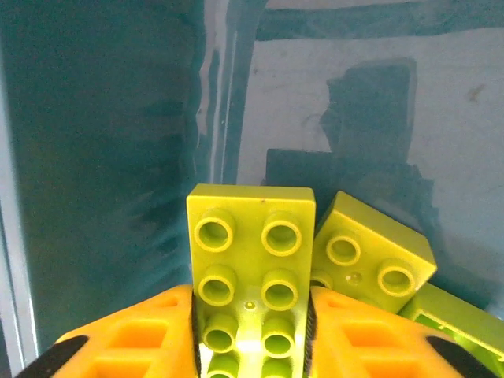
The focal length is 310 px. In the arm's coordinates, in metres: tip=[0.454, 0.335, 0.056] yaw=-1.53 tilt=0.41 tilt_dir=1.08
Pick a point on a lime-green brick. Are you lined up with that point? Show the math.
Lime-green brick: at (250, 232)
Spot straight below the gripper: (256, 302)
Error right in the picture ≈ 0.002 m
Error up in the picture ≈ 0.027 m
Picture right, in the arm's axes = (cos(yaw), sin(yaw)) = (cos(-1.53), sin(-1.53)) = (0.041, -0.999)
Picture up, in the arm's axes = (-sin(yaw), cos(yaw)) = (0.999, 0.041)
Move = error right · picture right + error up · picture up = 0.002 · (0.041, -0.999) + 0.027 · (0.999, 0.041) = (0.027, -0.001) m
Target = tip + move = (0.454, 0.335) + (0.027, -0.001) = (0.481, 0.334) m
Length of the move = √(0.027² + (-0.001)²) = 0.027 m
Lined up (within 0.02 m)? 0.027 ≥ 0.02, so no
